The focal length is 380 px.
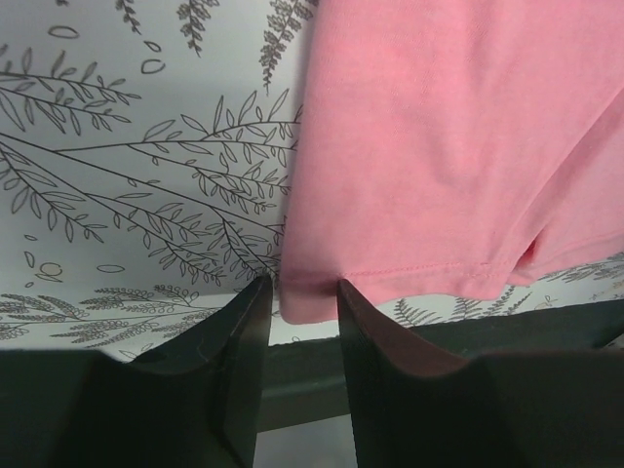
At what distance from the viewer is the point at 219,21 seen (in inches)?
3.18

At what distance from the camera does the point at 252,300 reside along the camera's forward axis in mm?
111

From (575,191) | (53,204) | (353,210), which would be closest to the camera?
(53,204)

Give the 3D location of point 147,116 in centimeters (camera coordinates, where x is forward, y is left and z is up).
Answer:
(9.1, 3.7, 2.9)

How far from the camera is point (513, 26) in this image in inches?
3.88

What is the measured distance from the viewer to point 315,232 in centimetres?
12.9

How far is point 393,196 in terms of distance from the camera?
0.13 m

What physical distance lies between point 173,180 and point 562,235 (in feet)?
0.53

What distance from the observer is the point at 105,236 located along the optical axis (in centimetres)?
11.3

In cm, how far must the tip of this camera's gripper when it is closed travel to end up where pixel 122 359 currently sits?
8.5

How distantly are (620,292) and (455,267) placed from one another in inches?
7.67

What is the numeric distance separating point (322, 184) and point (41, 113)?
2.85 inches

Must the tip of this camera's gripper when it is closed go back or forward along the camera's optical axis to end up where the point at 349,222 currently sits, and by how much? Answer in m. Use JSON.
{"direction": "back", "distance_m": 0.020}

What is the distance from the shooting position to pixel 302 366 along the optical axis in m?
0.22

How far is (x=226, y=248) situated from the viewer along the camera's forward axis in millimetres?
131

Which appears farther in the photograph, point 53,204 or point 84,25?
point 53,204

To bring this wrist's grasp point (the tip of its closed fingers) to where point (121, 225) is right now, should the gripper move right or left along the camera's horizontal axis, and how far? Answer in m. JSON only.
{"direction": "left", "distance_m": 0.052}

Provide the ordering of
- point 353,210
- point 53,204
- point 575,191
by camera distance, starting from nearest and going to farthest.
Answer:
point 53,204 → point 353,210 → point 575,191

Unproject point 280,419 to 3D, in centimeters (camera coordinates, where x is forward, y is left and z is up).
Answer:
(27.0, 1.7, -12.9)

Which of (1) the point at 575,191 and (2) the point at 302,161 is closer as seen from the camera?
(2) the point at 302,161

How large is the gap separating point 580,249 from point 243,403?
0.18 meters

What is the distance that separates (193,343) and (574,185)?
0.15 metres

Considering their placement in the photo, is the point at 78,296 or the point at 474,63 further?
the point at 78,296

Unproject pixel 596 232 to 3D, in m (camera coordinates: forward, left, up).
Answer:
(0.178, -0.138, 0.002)

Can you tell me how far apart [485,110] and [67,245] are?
13.0 cm

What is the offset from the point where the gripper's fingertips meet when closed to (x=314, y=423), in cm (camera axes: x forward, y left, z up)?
(14.7, -0.9, -12.7)

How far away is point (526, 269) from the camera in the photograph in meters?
0.17
